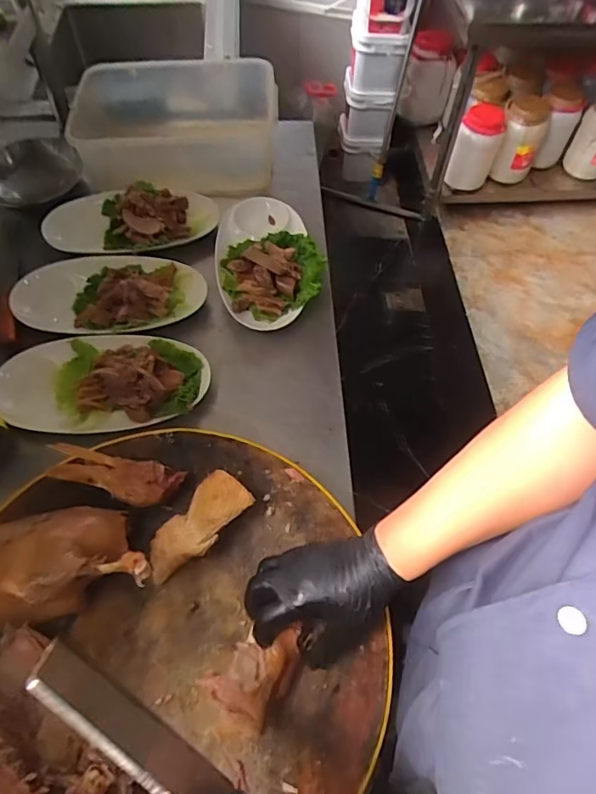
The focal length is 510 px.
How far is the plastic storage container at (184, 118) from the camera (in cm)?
97.0
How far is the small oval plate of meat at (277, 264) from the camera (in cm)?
88.5
